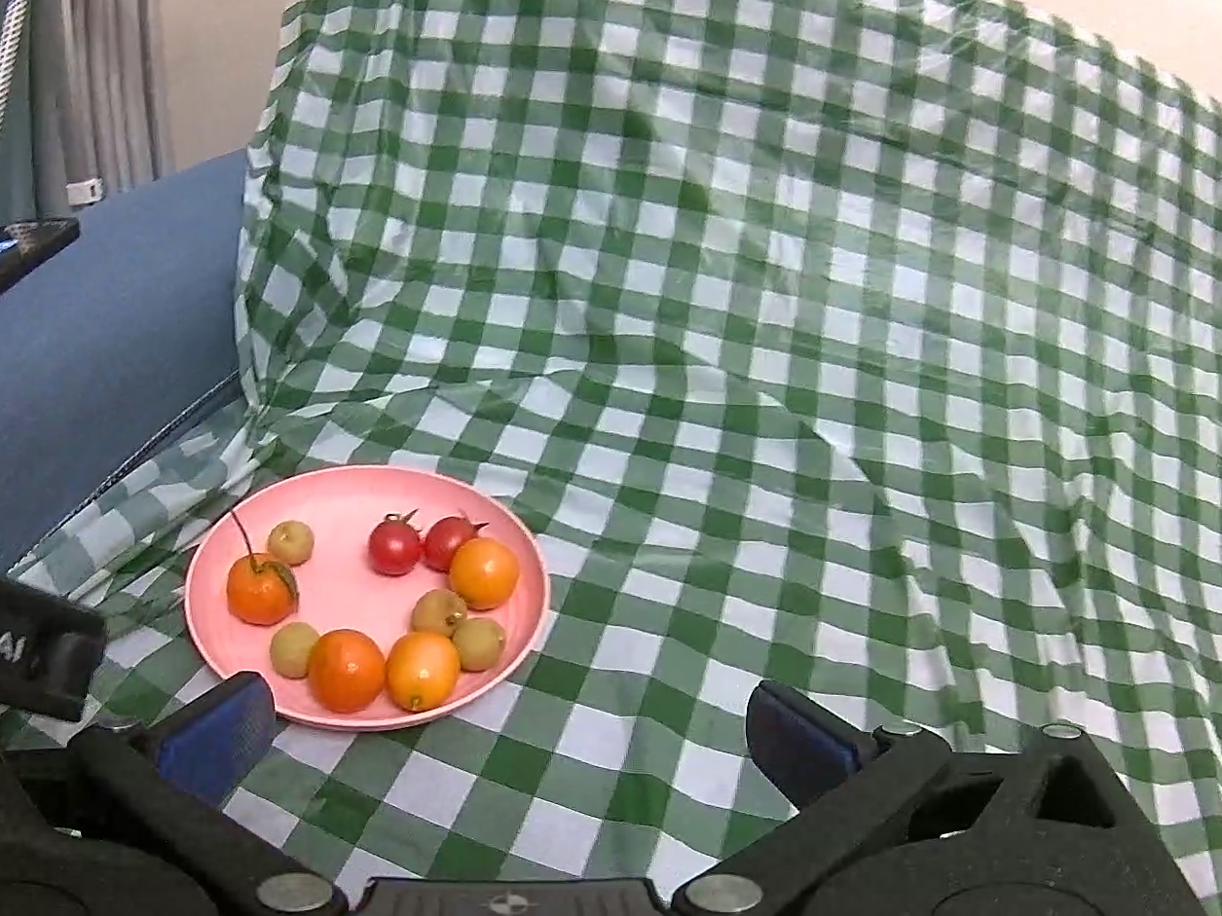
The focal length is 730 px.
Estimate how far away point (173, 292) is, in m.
0.447
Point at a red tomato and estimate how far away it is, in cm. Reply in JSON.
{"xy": [391, 546], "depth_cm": 40.7}
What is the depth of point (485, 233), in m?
0.648
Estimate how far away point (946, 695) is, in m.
0.358
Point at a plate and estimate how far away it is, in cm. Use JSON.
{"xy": [343, 502], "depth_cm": 45.0}
